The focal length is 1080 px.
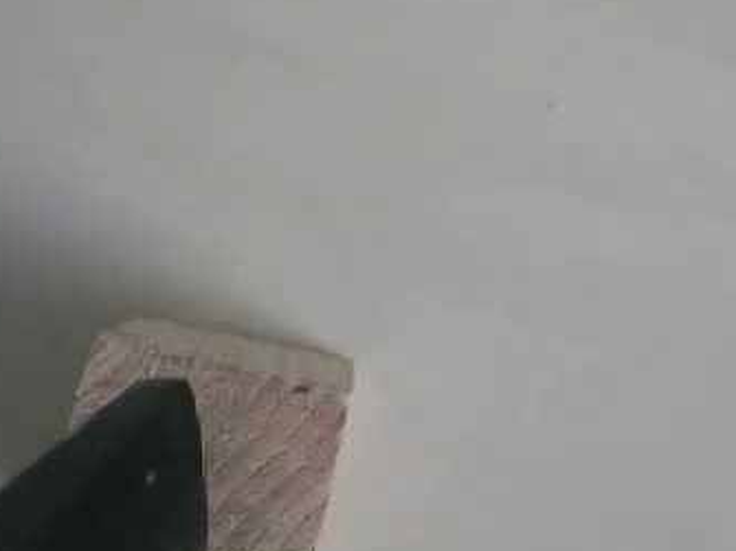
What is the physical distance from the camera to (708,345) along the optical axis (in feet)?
0.864

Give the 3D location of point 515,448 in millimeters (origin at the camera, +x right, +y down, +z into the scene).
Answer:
(35, 41, 263)

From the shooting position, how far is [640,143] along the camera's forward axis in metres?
0.263

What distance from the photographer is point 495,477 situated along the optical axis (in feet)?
0.863

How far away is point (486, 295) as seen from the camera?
0.860 feet

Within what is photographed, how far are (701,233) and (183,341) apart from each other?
4.99 inches

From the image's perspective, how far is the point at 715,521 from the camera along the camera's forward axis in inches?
10.40

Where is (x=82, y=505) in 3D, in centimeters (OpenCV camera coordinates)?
(-2.2, 1.8, 9.2)

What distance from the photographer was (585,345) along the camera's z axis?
0.263m

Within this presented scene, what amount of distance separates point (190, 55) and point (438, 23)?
2.36 inches

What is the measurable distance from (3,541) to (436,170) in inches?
7.30

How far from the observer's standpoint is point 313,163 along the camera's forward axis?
26.1 cm

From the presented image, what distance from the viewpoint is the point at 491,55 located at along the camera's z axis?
262 mm

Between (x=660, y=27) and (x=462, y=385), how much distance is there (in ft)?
0.334

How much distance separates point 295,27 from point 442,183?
5.2 cm

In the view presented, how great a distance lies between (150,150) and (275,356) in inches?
2.33

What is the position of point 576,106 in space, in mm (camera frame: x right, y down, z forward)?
(51, -42, 262)

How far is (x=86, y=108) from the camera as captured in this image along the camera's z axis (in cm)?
26.0
